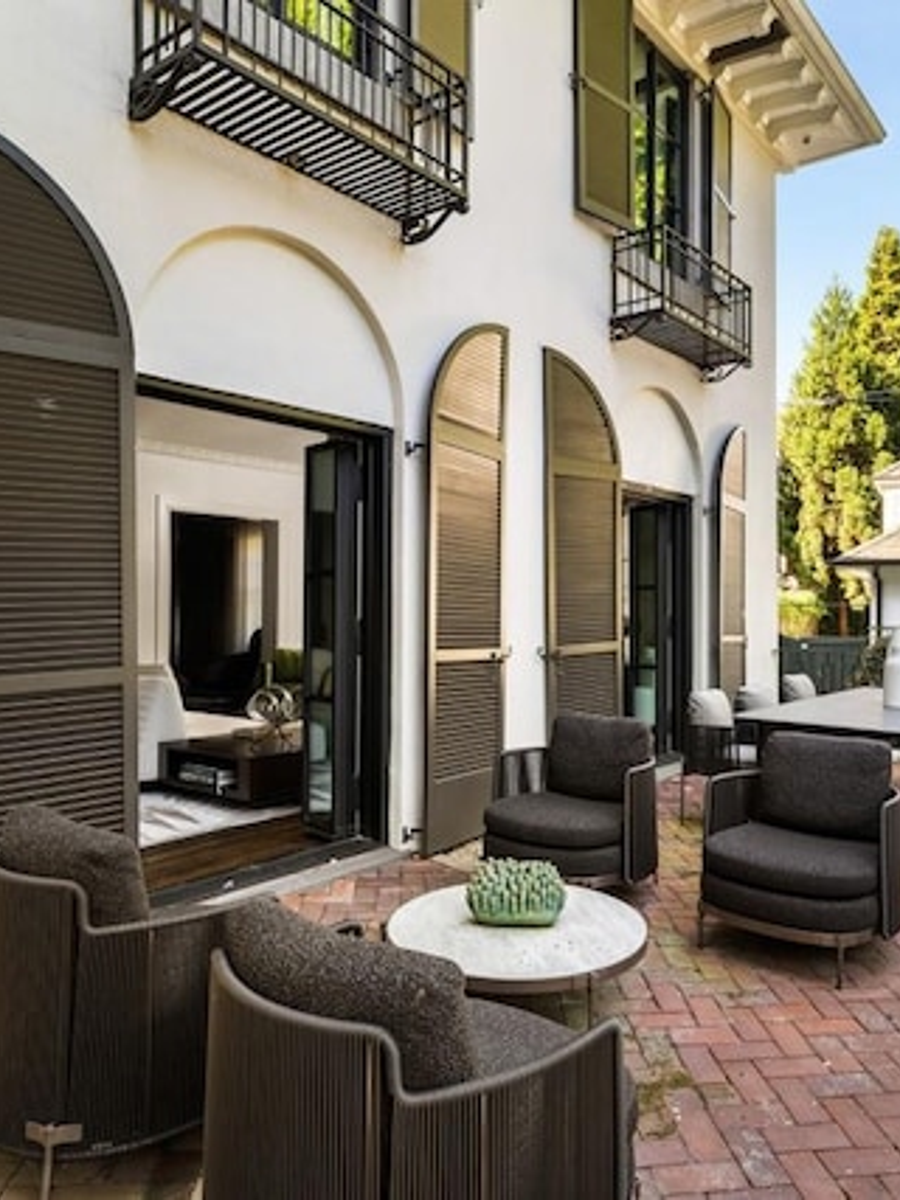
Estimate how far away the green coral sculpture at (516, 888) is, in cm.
304.8
